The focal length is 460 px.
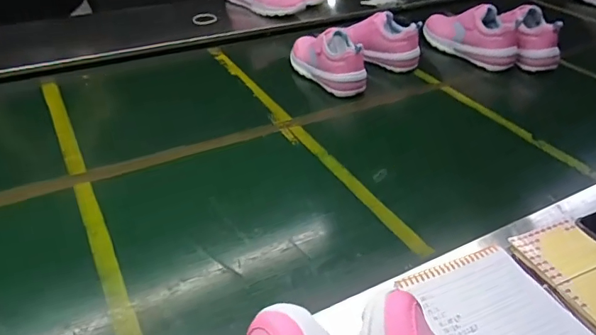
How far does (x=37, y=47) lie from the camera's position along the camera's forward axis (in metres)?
1.038

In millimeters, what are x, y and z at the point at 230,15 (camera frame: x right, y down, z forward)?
(-190, -425, 1282)

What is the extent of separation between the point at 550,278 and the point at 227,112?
0.824 m

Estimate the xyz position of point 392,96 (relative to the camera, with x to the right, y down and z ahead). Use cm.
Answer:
(19.6, -14.9, 95.2)

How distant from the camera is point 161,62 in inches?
43.88

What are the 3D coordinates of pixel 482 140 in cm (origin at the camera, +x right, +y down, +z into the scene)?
(33.9, -5.0, 83.8)

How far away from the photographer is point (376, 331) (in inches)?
11.19

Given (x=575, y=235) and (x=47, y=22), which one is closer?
(x=575, y=235)

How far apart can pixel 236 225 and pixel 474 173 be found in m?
0.468

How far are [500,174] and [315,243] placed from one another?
1.317ft

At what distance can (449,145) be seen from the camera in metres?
0.877

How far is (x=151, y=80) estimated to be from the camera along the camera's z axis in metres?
1.134

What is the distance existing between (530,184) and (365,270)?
377mm

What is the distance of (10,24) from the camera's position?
108.7 cm

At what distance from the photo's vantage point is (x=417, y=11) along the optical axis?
1.282 metres

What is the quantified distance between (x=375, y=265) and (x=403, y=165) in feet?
1.318

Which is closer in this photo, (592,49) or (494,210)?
(494,210)

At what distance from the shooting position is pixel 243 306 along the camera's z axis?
511 mm

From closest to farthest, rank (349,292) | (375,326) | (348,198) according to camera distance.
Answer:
(375,326) → (349,292) → (348,198)

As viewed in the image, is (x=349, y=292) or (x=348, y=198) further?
(x=348, y=198)

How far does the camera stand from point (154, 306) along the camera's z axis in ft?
1.655

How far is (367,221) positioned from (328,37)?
425mm

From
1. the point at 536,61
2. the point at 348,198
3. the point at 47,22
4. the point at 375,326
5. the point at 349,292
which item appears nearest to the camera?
the point at 375,326
